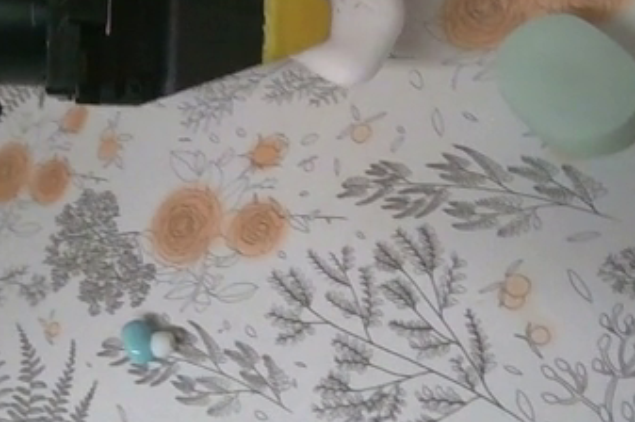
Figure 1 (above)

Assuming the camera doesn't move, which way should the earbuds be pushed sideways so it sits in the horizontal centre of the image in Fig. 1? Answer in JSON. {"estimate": "right"}
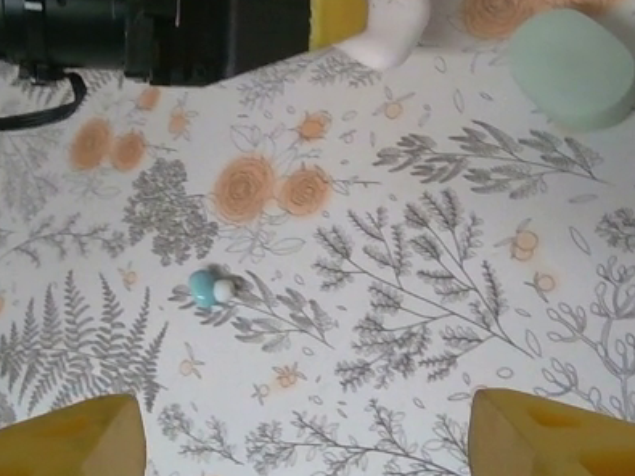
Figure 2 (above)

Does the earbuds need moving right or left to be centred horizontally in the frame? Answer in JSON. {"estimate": "right"}
